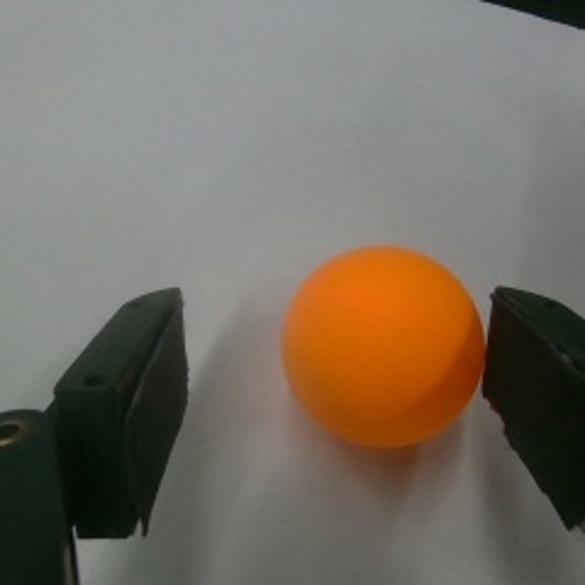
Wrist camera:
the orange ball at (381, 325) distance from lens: 8.2 centimetres
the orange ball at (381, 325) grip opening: 3.3 centimetres
